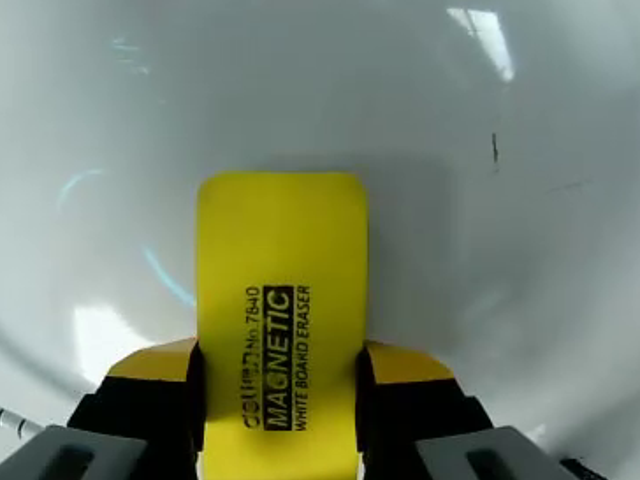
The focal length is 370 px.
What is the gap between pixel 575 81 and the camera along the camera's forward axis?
14.6 cm

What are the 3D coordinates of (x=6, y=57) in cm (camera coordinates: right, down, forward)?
(-15.5, -8.5, 11.7)

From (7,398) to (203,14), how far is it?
195 mm

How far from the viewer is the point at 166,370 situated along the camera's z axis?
0.265 ft

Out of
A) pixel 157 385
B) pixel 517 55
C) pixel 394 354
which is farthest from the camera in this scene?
pixel 517 55

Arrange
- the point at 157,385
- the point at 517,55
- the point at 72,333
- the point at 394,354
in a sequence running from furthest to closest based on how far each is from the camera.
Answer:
the point at 517,55
the point at 72,333
the point at 394,354
the point at 157,385

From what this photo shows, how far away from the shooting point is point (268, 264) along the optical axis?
0.095m

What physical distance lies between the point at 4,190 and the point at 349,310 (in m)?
0.148

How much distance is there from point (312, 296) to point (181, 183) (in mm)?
66

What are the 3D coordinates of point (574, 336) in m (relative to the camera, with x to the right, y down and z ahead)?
(0.119, 0.049, 0.140)

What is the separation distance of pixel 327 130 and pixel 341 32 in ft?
0.146

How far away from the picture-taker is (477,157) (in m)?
0.137

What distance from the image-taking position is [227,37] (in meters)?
0.129

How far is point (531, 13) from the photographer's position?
0.146 m

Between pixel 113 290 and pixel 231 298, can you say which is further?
pixel 113 290

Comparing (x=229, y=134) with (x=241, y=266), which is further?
(x=229, y=134)

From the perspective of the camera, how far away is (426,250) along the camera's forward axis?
13.4 centimetres

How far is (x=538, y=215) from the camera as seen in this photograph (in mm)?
140

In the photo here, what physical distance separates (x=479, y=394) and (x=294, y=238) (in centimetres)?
10.5

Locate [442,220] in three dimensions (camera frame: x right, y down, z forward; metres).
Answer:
(0.046, -0.006, 0.135)

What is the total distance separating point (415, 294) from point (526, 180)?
69mm

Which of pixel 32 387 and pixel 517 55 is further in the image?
pixel 517 55

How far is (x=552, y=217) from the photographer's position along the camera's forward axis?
0.461 ft
